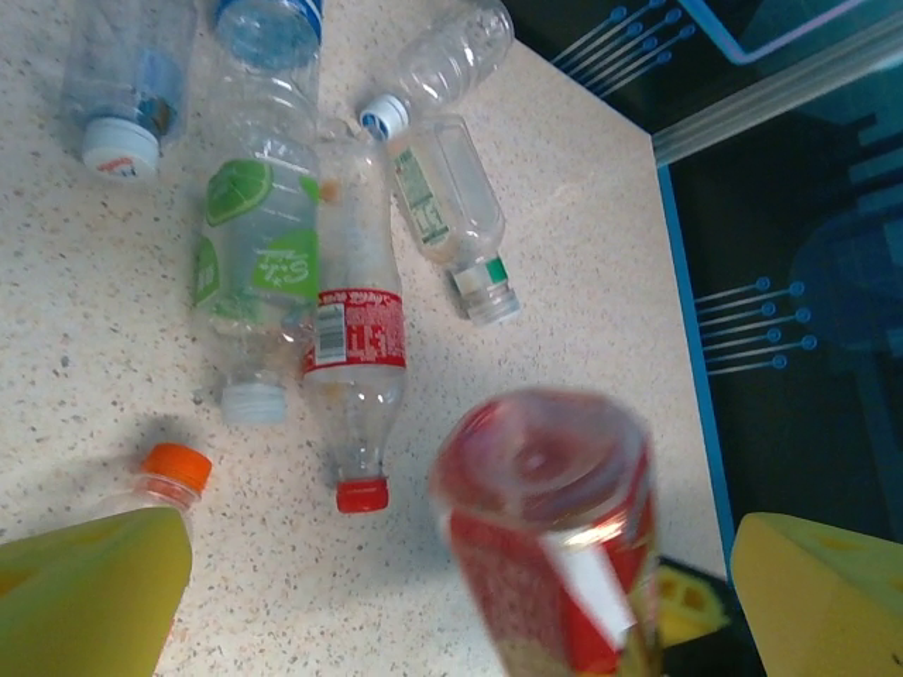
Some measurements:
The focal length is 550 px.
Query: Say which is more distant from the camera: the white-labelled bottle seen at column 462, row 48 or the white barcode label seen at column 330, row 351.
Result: The white-labelled bottle.
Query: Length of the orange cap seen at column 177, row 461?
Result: 1.1 inches.
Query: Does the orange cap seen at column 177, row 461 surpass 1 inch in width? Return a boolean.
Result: False
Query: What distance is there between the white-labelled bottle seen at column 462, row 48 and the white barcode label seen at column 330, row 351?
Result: 11.1 inches.
